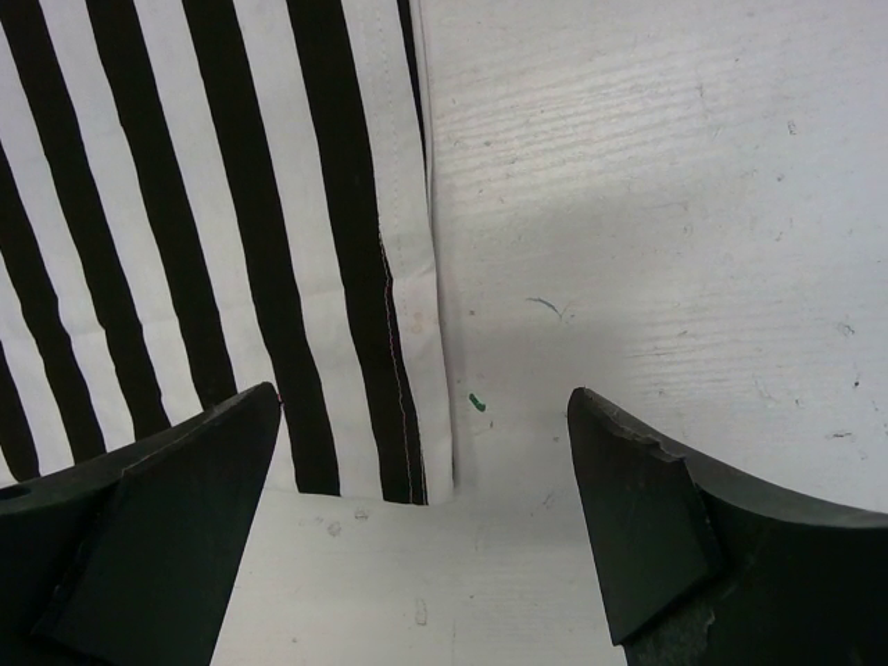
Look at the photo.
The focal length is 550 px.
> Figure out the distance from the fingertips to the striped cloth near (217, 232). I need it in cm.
~11.9 centimetres
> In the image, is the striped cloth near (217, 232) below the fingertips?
no
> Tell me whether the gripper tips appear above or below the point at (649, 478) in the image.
above
